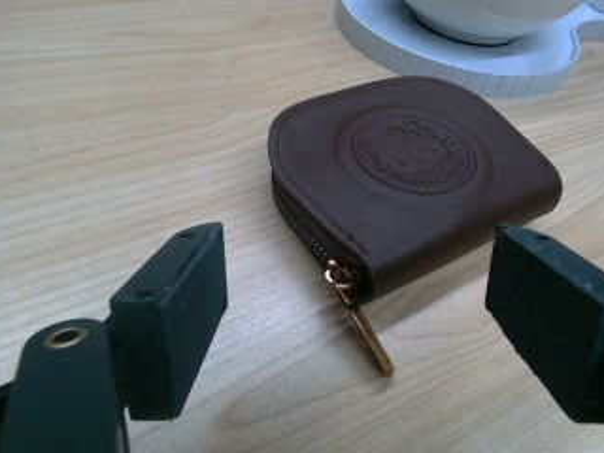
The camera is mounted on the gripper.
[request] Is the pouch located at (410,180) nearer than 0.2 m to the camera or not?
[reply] yep
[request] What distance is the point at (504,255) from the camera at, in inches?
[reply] 3.6 in
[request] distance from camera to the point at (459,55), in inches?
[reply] 9.5 in
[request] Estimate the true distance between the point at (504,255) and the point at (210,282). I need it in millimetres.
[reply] 66 mm
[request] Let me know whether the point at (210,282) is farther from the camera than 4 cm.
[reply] yep
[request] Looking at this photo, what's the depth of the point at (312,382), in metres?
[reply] 0.126 m
